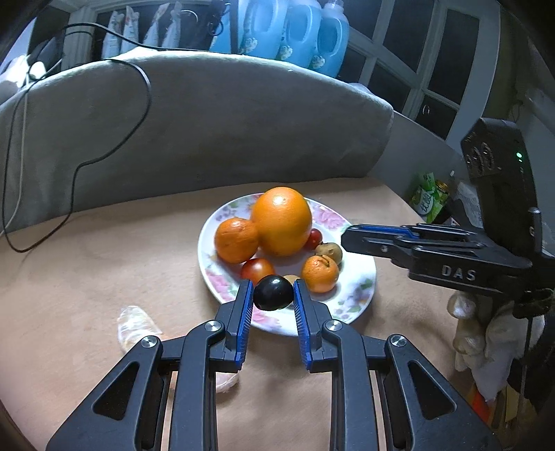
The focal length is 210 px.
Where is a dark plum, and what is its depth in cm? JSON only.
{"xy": [273, 292], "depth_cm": 11.4}
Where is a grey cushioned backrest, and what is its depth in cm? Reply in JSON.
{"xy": [208, 132], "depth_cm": 23.6}
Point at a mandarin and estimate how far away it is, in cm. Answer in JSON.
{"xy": [319, 273], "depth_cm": 18.8}
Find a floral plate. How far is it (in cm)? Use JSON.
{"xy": [361, 277], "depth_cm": 20.1}
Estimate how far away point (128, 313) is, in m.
0.137
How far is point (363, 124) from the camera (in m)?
0.326
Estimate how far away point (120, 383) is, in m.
0.043
